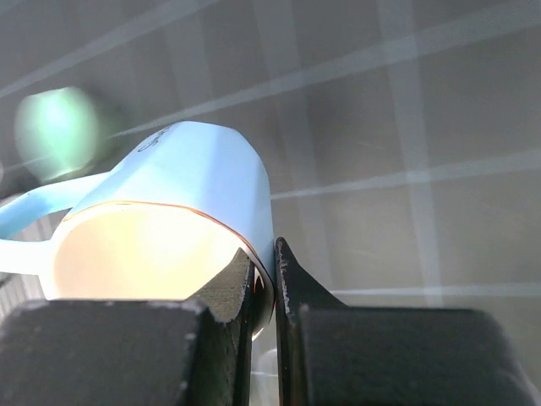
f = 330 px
Need depth of pixel [492, 386] from the camera. Use metres. Leave out the unit.
0.029
Pixel [254, 159] is how far from the camera, in metres? Leave out the unit.
0.159
how far away is pixel [496, 348] from pixel [24, 332]
Use metres. Leave out the unit.
0.045
how far away is pixel [24, 332] from the camera in this shot
Use metres. Leave out the unit.
0.032
Please tell me the depth of pixel [496, 348] as seen from the camera. Use metres. Leave out the unit.
0.031
How far is pixel [492, 386] from pixel [418, 30], in metres? Leave out the unit.
0.291
How far is pixel [418, 30] from where the picture was taken, in metres? Leave out the unit.
0.258
